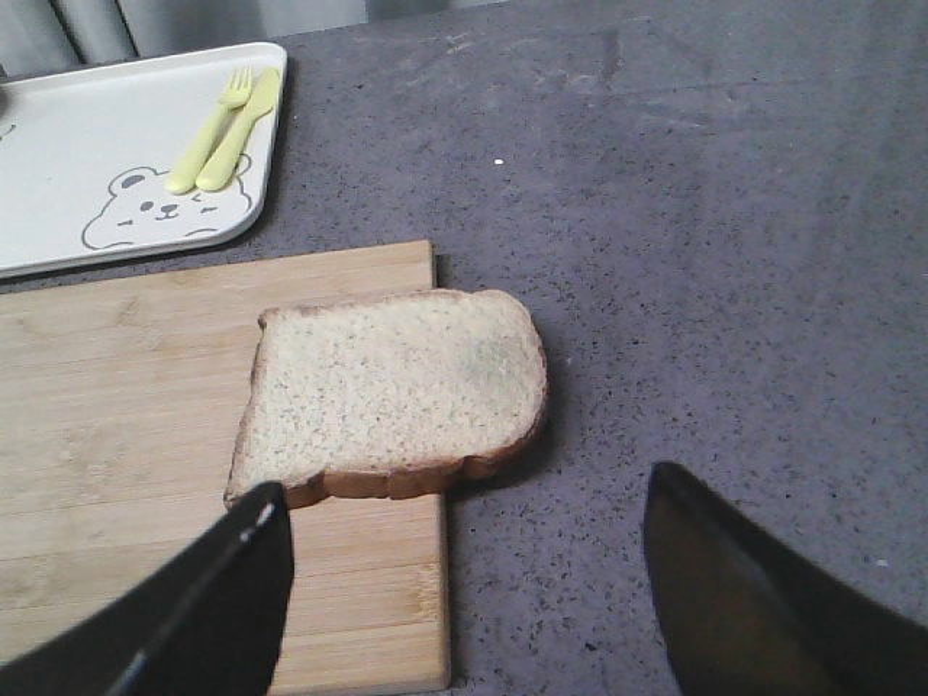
**When you look at this photo, can you tell me which of the two, the bread located at [398, 395] or the tray located at [92, 138], is positioned farther away from the camera that took it?**
tray

**To pick up the bread located at [398, 395], how wide is it across? In metres, please. Leave out the unit.**
0.14

**From the tray located at [92, 138], how far is the bread located at [398, 395]? In metres, please. Leave out the unit.**
0.41

